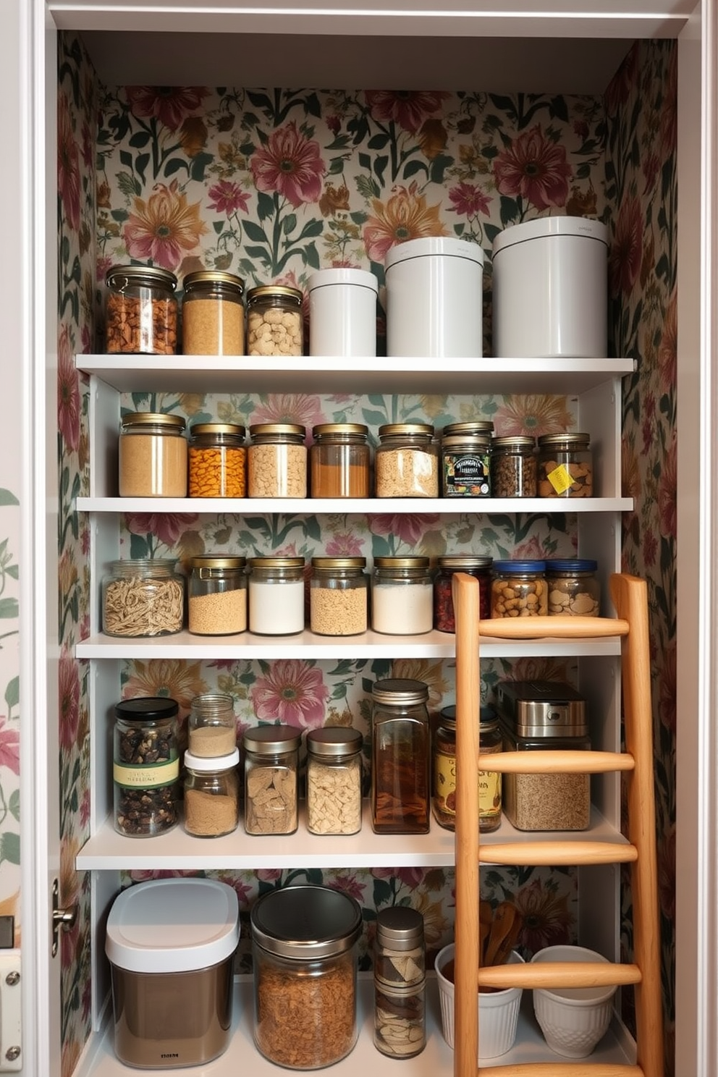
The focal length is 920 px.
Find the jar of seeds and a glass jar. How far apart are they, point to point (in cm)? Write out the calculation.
Jar of seeds: at (145, 766), depth ≈ 131.5 cm
Glass jar: at (306, 976), depth ≈ 124.8 cm
Gap in the image plane ≈ 35.4 cm
Depth gap = 131.5 − 124.8 = 6.7 cm
Total distance = √(gap in the image plane² + depth gap²) = √(35.4² + 6.7²) = 36.0 cm
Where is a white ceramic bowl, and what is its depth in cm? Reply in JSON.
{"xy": [572, 1007], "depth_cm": 128.0}
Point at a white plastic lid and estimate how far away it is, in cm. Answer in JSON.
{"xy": [172, 925], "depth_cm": 130.3}
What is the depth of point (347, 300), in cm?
130.1
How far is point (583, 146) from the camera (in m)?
1.470
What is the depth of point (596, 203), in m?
1.471
